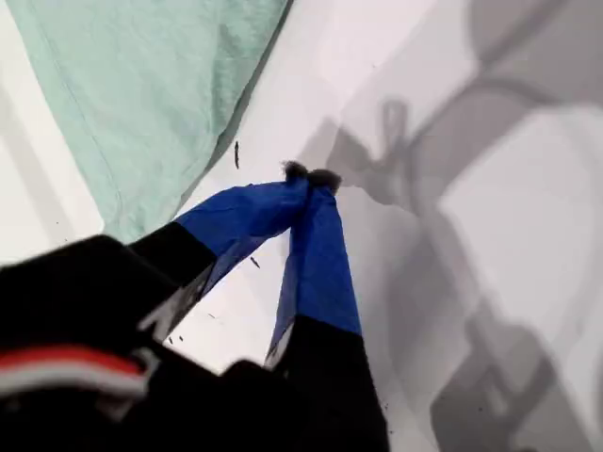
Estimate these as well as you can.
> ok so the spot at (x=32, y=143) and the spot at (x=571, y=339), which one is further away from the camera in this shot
the spot at (x=32, y=143)
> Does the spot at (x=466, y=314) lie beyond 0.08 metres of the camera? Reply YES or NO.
YES
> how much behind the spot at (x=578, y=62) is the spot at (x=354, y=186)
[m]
approx. 0.051 metres
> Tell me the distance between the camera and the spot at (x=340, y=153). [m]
approx. 0.175 metres
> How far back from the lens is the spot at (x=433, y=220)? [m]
approx. 0.160 metres
